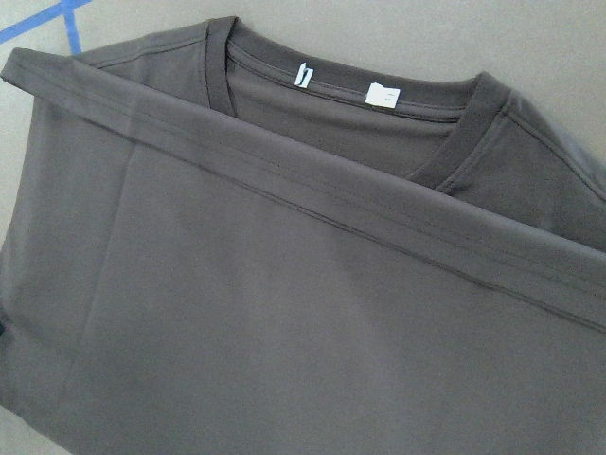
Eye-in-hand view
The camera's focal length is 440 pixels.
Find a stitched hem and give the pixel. (330, 179)
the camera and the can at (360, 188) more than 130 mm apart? Not found
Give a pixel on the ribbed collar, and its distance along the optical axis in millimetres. (455, 156), 266 mm
